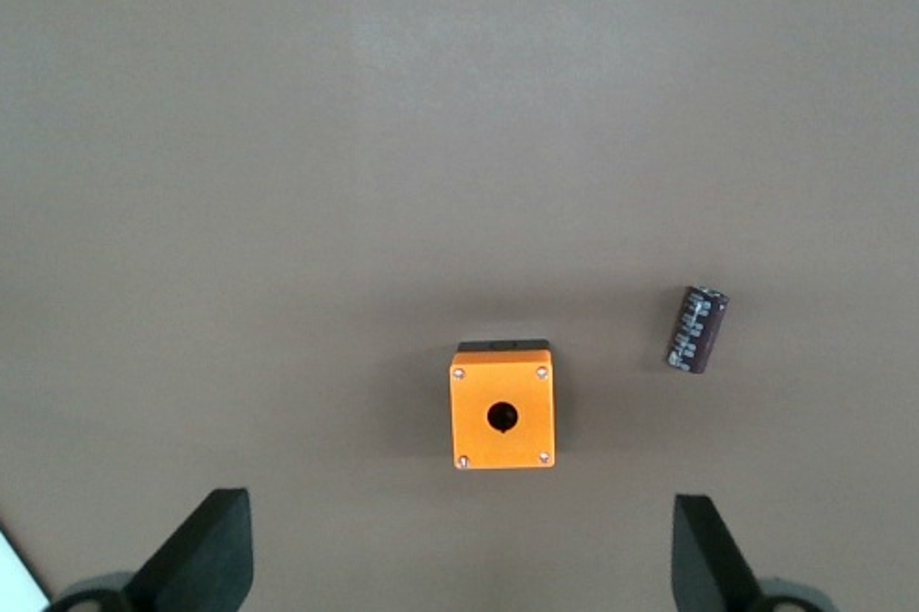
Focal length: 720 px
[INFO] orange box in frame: Yes
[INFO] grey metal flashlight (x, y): Not in frame
